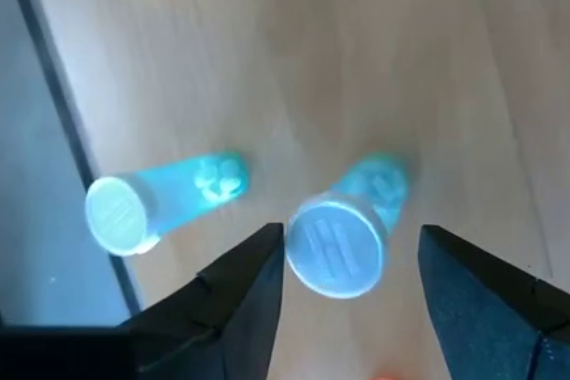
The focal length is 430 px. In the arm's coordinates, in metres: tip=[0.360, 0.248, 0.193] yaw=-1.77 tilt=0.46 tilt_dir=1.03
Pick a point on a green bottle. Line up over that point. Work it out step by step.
Green bottle: pixel (340, 243)
Where the gripper would land: (360, 245)
Error right in the picture ~ 0.000 m
Error up in the picture ~ 0.005 m
Picture right, in the arm's axes = (cos(yaw), sin(yaw)) = (cos(-1.77), sin(-1.77)) = (-0.198, -0.980)
Picture up, in the arm's axes = (-sin(yaw), cos(yaw)) = (0.980, -0.198)
Move = error right * picture right + error up * picture up = 0.000 * (-0.198, -0.980) + 0.005 * (0.980, -0.198) = (0.005, -0.001) m
Target = tip + move = (0.360, 0.248) + (0.005, -0.001) = (0.365, 0.247) m
Length of the move = sqrt(0.005**2 + (-0.001)**2) = 0.005 m
Lined up before the move (within 0.02 m)? 0.005 < 0.02, so yes
